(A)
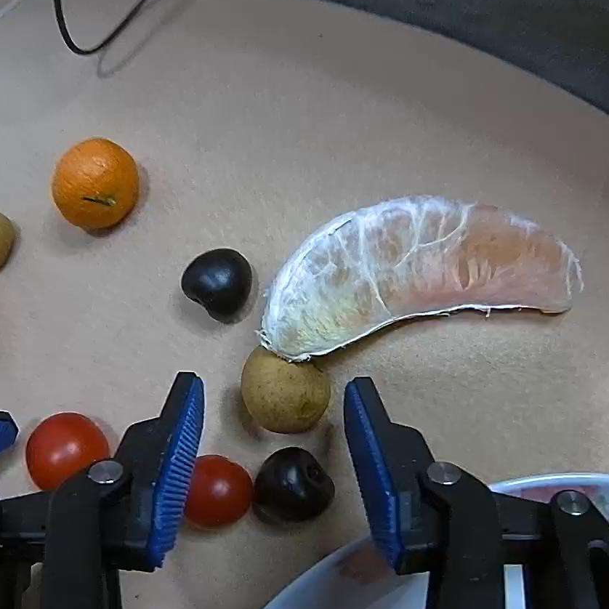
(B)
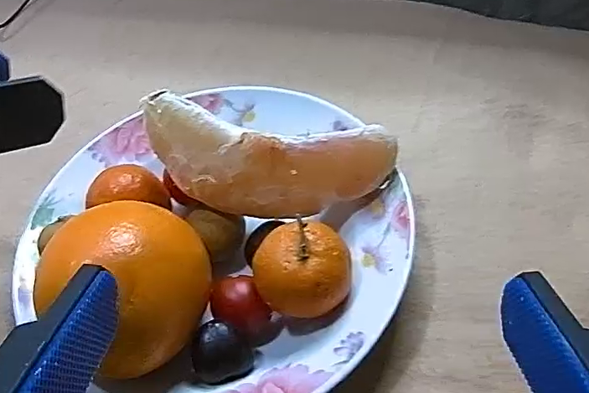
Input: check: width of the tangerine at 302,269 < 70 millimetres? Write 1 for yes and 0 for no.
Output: 1
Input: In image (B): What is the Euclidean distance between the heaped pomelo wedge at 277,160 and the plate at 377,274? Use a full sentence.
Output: The distance of the heaped pomelo wedge at 277,160 from the plate at 377,274 is about 60 millimetres.
